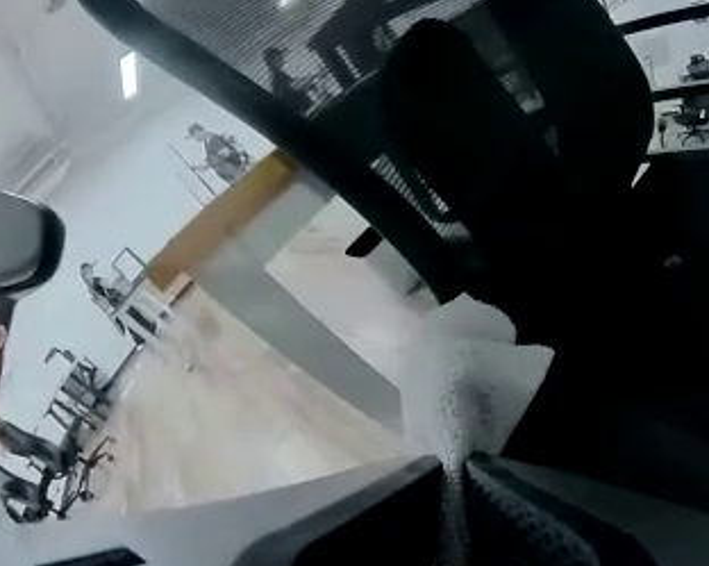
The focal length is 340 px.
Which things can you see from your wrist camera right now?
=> I can see a crumpled cloth or tissue in my gripper, office chairs, a table, a pale floor and some people in the background.
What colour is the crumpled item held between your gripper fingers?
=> White
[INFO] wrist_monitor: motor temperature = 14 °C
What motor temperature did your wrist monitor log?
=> The logged motor temperature was 14 °C.
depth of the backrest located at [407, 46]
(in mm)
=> 251
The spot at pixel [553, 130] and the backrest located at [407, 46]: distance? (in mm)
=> 165
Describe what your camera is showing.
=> A tilted view of a bright office-like room shows my gripper holding a crumpled piece of soft material beside a dark mesh-backed chair, with people and more chairs farther away.
